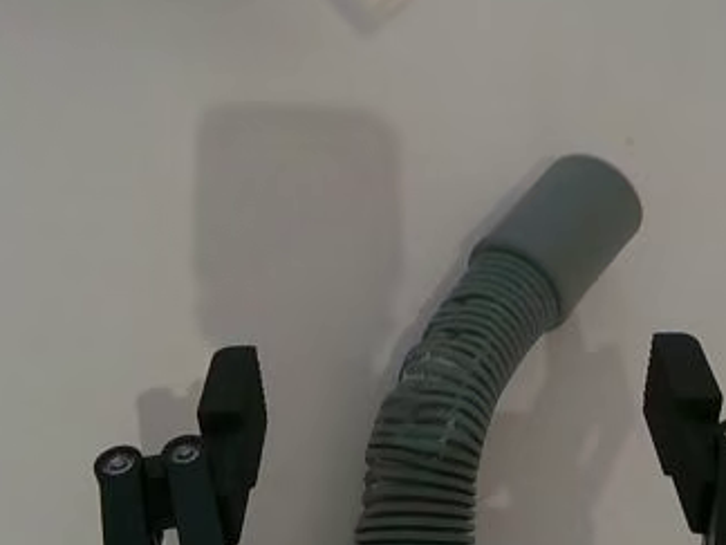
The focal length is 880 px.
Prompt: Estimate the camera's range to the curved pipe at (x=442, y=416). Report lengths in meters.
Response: About 0.18 m from the camera.

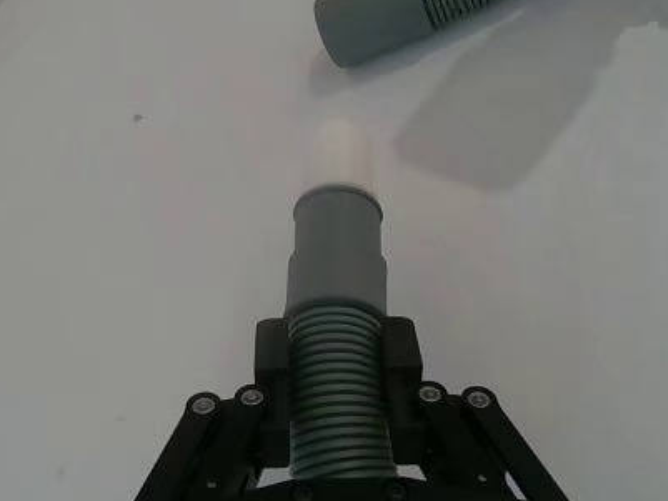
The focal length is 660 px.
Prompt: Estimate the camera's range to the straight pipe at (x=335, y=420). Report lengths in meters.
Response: About 0.14 m from the camera.

